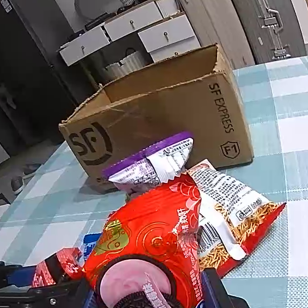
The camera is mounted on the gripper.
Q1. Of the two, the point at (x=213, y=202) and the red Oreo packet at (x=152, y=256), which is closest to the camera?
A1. red Oreo packet at (x=152, y=256)

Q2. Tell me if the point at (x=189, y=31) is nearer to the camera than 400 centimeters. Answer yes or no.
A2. Yes

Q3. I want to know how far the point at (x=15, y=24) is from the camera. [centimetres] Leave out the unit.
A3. 201.2

